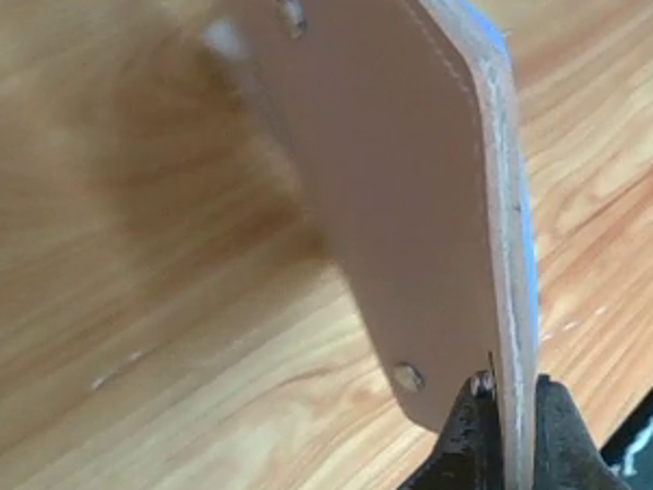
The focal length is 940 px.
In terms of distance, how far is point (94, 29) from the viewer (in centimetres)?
22.5

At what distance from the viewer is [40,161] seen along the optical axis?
21.6cm

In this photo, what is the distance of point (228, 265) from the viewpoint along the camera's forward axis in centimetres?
23.9

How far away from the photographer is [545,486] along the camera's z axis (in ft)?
0.31

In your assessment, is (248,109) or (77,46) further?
(248,109)

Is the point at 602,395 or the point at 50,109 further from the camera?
the point at 602,395

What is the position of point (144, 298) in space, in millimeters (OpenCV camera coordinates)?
(-40, 12, 226)

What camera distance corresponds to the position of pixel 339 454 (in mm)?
251

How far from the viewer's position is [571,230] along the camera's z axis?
1.018ft

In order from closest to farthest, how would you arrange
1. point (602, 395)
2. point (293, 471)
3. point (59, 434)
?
1. point (59, 434)
2. point (293, 471)
3. point (602, 395)

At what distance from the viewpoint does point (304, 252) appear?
25.1cm

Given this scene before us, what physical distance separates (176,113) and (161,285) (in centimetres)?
4.1

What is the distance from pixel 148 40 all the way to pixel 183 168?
0.099 feet

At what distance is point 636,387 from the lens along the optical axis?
32.4 centimetres

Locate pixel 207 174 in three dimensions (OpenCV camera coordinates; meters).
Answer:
(-0.027, -0.017, 0.237)

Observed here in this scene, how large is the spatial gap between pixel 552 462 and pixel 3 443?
139 mm

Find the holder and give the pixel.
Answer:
[374, 126]
